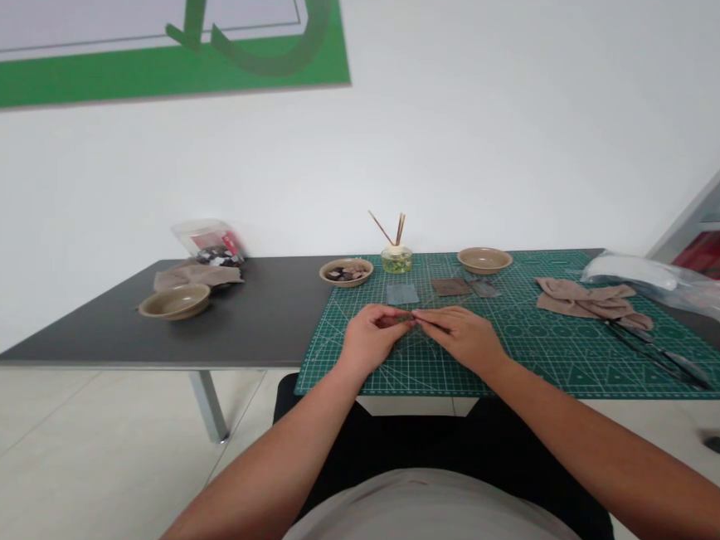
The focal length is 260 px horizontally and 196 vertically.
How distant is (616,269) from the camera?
0.448 metres

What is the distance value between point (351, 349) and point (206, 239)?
58.4 cm

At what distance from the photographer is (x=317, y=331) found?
445 millimetres

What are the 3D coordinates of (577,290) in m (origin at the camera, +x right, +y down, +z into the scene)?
(0.395, 0.049, 0.424)

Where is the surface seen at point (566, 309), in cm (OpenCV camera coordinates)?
(35.9, 9.1, 40.7)

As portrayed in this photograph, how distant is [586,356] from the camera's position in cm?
32.6

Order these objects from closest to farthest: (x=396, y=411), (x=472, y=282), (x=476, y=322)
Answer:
(x=476, y=322) < (x=472, y=282) < (x=396, y=411)

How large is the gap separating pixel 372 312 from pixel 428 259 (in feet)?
1.060

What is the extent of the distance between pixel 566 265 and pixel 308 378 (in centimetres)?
60.7

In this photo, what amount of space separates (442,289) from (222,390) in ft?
3.755

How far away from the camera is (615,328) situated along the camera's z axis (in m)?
0.354

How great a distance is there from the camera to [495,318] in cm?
41.5

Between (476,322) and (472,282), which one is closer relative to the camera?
(476,322)

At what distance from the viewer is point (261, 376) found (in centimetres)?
117.0

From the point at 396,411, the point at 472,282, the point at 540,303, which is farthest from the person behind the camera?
the point at 396,411

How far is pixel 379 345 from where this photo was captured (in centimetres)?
33.1

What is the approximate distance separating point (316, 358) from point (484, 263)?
0.420m

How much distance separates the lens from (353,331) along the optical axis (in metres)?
0.346

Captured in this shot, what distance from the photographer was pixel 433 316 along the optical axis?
0.348 meters

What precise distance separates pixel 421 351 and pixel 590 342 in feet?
0.839

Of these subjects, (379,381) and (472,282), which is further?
(472,282)

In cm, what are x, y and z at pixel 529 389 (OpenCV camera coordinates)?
(19.3, 18.1, 26.6)
